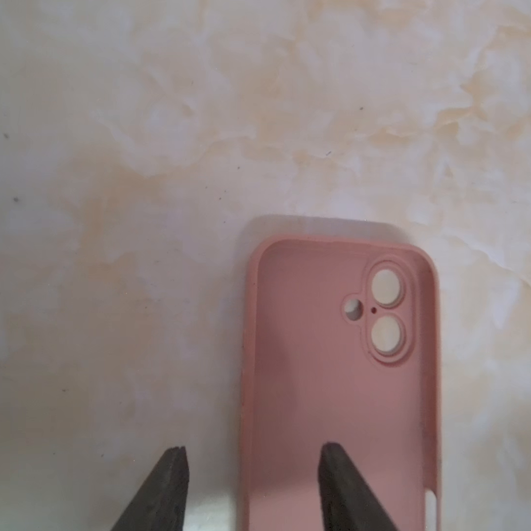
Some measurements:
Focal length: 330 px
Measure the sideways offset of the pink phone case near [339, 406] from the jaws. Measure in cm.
That's 3.5 centimeters to the right.
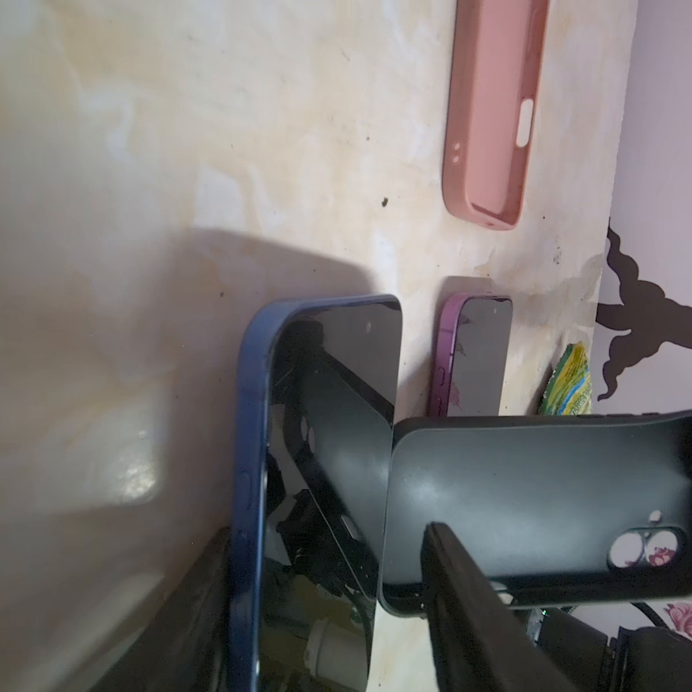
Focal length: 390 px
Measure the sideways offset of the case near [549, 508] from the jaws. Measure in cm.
That's 9.6 centimeters to the right.
